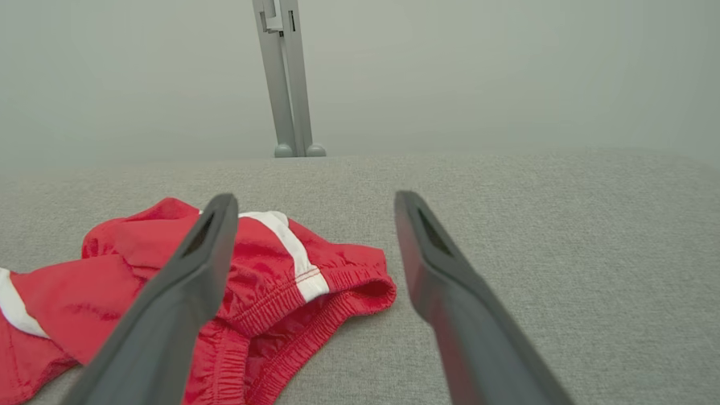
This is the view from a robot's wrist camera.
<question>what depth is the point at (81, 182) at
(a) 463 millimetres (b) 1243 millimetres (c) 759 millimetres (d) 283 millimetres</question>
<answer>a</answer>
<question>what depth is the point at (192, 14) at
(a) 1049 millimetres (b) 1678 millimetres (c) 655 millimetres (d) 410 millimetres</question>
<answer>c</answer>
<question>what depth is the point at (276, 326) at
(a) 484 millimetres (b) 254 millimetres</question>
<answer>b</answer>
<question>what depth is the point at (710, 397) at
(a) 121 millimetres (b) 243 millimetres</question>
<answer>b</answer>
<question>what depth is the point at (586, 238) at
(a) 213 millimetres (b) 79 millimetres (c) 349 millimetres (d) 129 millimetres</question>
<answer>c</answer>
<question>what depth is the point at (669, 188) at
(a) 193 millimetres (b) 412 millimetres</question>
<answer>b</answer>
